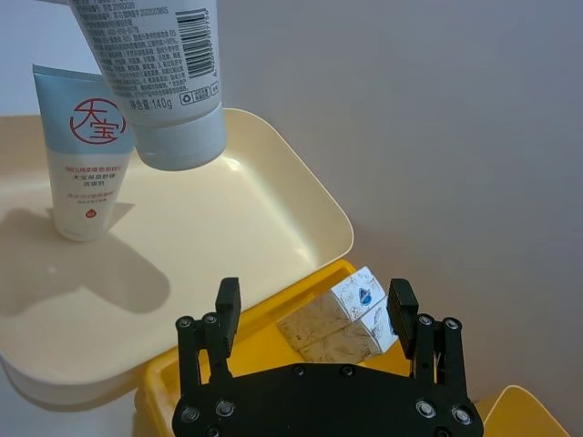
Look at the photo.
Which would the camera see as farther away: the spot at pixel (338, 86) or the spot at pixel (113, 422)?
Answer: the spot at pixel (338, 86)
Estimate, in the real 3D scene, the distance from the spot at pixel (374, 388) to the spot at pixel (338, 86).
Answer: approx. 35.8 cm
the depth at the spot at pixel (58, 147)?
Answer: approx. 26.3 cm
Range to the spot at pixel (374, 388)?
Answer: approx. 11.3 cm
Estimate the camera's range to the spot at pixel (563, 79).
Answer: approx. 26.9 cm
What's the as-the-crow-flies distance from the spot at pixel (452, 16) to the spot at pixel (113, 422)?
Answer: approx. 43.5 cm
If you stretched a string from the spot at pixel (58, 147) straight to the spot at pixel (563, 79), how long would it be?
Answer: approx. 38.2 cm
In this image, which is closer: the spot at pixel (313, 150) or the spot at pixel (452, 16)?
Answer: the spot at pixel (452, 16)
